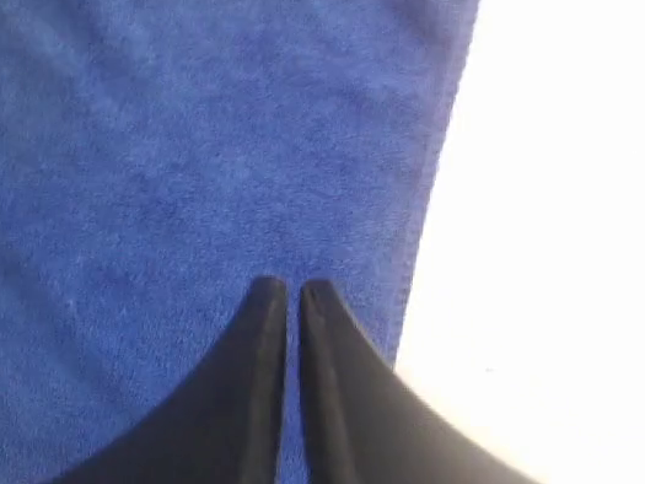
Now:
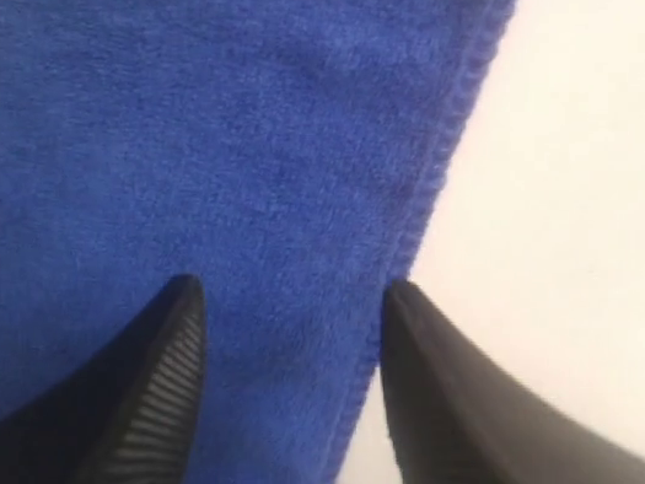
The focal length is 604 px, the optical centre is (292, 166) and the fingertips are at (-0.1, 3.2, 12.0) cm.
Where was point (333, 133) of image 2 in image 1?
[372, 140]
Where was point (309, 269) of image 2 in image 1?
[363, 231]
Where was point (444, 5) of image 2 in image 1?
[429, 62]
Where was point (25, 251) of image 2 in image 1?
[176, 235]
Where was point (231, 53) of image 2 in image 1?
[310, 94]
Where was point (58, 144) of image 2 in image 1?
[200, 159]
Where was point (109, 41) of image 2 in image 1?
[235, 89]
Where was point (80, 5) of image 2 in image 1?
[218, 66]
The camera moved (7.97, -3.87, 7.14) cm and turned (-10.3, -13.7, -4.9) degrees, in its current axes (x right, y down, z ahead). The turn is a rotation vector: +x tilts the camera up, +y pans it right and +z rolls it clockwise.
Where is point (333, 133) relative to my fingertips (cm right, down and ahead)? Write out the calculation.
Match in image 1: (372, 140)
Lens distortion: small
Corrected for the turn = (372, 140) rotated by (10.3, 13.7, 4.9) degrees = (538, 38)
Disparity in x = 538 - 333 = 205 px
Pixels from centre = 538 - 292 = 246 px
Depth = (focal length * move right - pixels from centre * move ahead) / disparity = (604 * 7.97 - 246 * 7.14) / 205 = (4813.88 - 1756.44) / 205 = 3057.44 / 205 = 14.9 cm
Right of the camera = (x - centre x) * depth / focal length = (333 - 292) * 14.9 / 604 = 1.0 cm
Down from the camera = (y - centre y) * depth / focal length = (133 - 166) * 14.9 / 604 = -0.8 cm
Offset = (right, down, depth) - fingertips = (1.0, -0.8, 14.9) - (-0.1, 3.2, 12.0) = (1.1, -4.0, 2.9) cm
Would closing now pinch that exact spot? no
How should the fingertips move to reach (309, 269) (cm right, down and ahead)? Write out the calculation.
Match in image 1: (363, 231)
Lens distortion: small
Corrected for the turn = (363, 231) rotated by (10.3, 13.7, 4.9) degrees = (515, 135)
Disparity in x = 515 - 309 = 206 px
Pixels from centre = 515 - 292 = 223 px
Depth = (focal length * move right - pixels from centre * move ahead) / disparity = (604 * 7.97 - 223 * 7.14) / 206 = (4813.88 - 1592.22) / 206 = 3221.66 / 206 = 15.6 cm
Right of the camera = (x - centre x) * depth / focal length = (309 - 292) * 15.6 / 604 = 0.4 cm
Down from the camera = (y - centre y) * depth / focal length = (269 - 166) * 15.6 / 604 = 2.7 cm
Offset = (right, down, depth) - fingertips = (0.4, 2.7, 15.6) - (-0.1, 3.2, 12.0) = (0.5, -0.5, 3.6) cm
Would closing now pinch that exact spot? no
